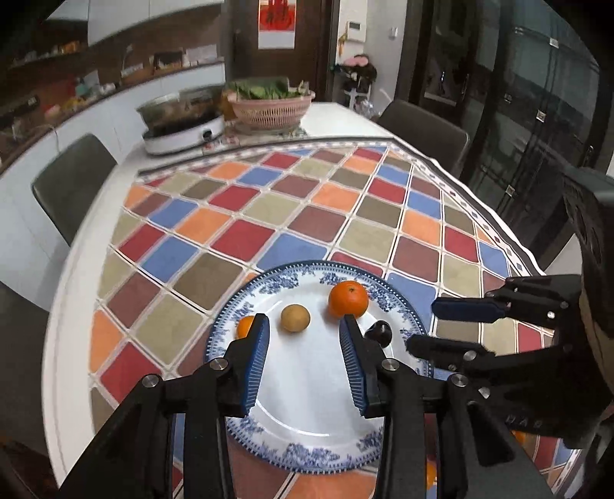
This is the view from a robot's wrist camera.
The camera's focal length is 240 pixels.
What's the spatial distance between the point at column 352, row 140 and the point at column 339, row 251 in mm? A rough figure will do. Tell me briefly. Answer: Somewhere around 425 millimeters.
Camera-wise, the point at column 339, row 251 or the point at column 153, row 93, which is closer? Tell me briefly. Answer: Looks like the point at column 339, row 251.
Measure how far the point at column 332, row 146 and the point at column 153, row 93 are from each other. Measure in mm. A rough figure will do. Tell me briefly. Answer: That's roughly 1512 millimeters.
How distant is the point at column 467, row 332 from the point at column 219, row 283 in mm? A rough figure will do. Tell me briefly. Answer: 305 millimeters or so.
What's the camera's distance to the point at column 467, row 332 in mm? A rough figure will do. Tell me briefly. Answer: I'd estimate 227 millimeters.
At what distance from the camera does the point at column 429, row 381 appear in mm? A rough figure will do. Tell me briefly. Answer: About 70 millimeters from the camera.
